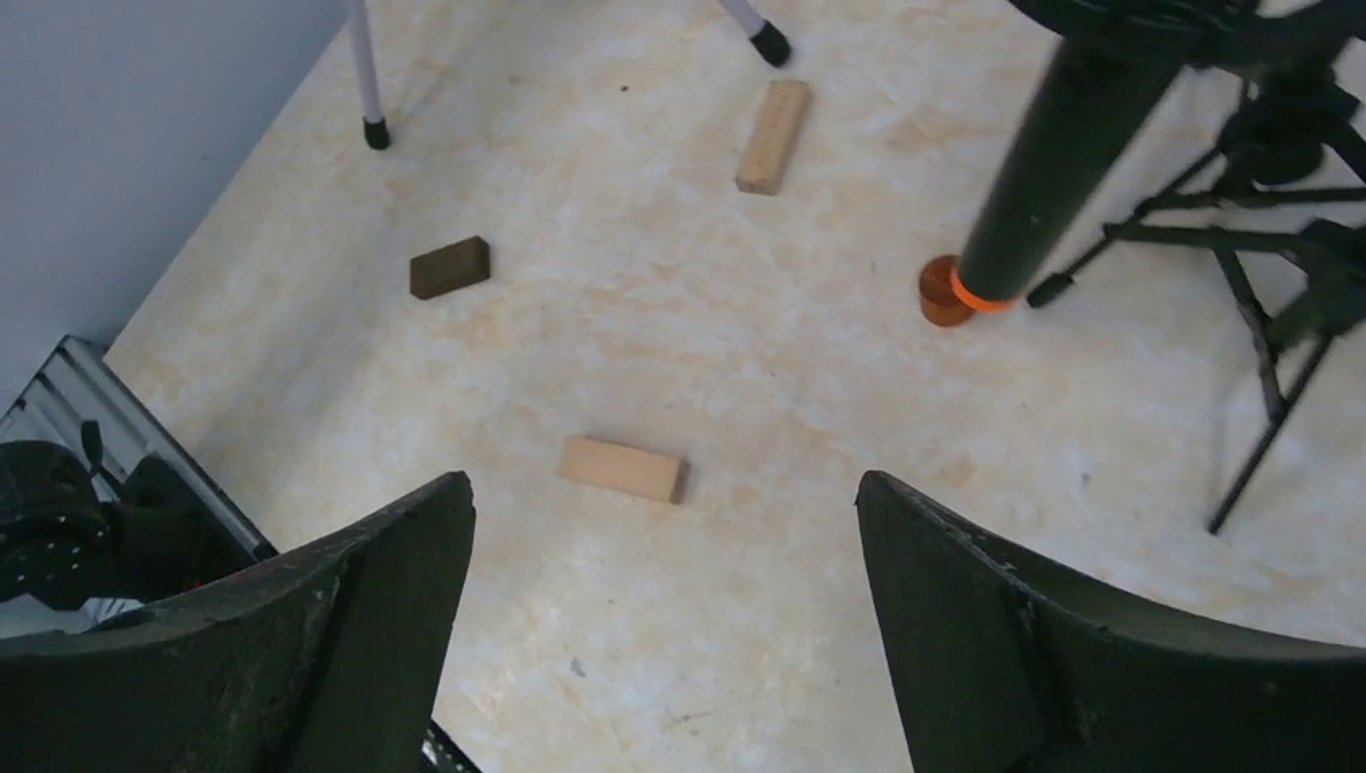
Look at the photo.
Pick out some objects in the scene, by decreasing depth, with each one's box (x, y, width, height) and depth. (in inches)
wooden block: [409, 235, 82, 65], 19.6 in
wooden block: [736, 81, 76, 114], 17.3 in
wooden block: [557, 436, 131, 68], 16.2 in
brown cylinder: [918, 254, 57, 73], 14.0 in
black tripod: [1028, 47, 338, 486], 10.6 in

